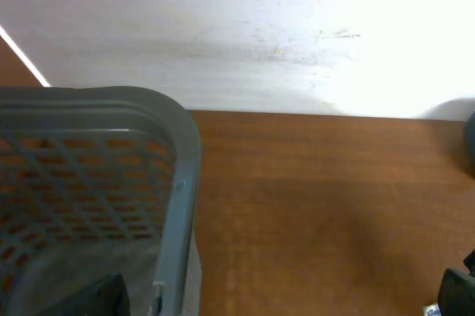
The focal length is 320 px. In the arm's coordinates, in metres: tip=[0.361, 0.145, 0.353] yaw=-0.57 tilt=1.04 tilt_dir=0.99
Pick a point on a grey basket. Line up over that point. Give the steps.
Grey basket: at (86, 152)
Going straight down, the gripper lands: below the picture
Gap right in the picture: about -0.174 m
Gap up in the picture: about 0.146 m
Picture right, in the arm's axes = (cos(yaw), sin(yaw)) = (cos(-0.57), sin(-0.57)) = (0.842, -0.540)
Picture up, in the arm's axes = (-sin(yaw), cos(yaw)) = (0.540, 0.842)
Move = gap right * picture right + gap up * picture up = -0.174 * (0.842, -0.540) + 0.146 * (0.540, 0.842) = (-0.068, 0.217) m
New position = tip + move = (0.361, 0.145) + (-0.068, 0.217) = (0.293, 0.362) m
Length of the move = sqrt((-0.068)^2 + 0.217^2) = 0.227 m
Lined up before the move (within 0.02 m)? 0.227 >= 0.02, so no
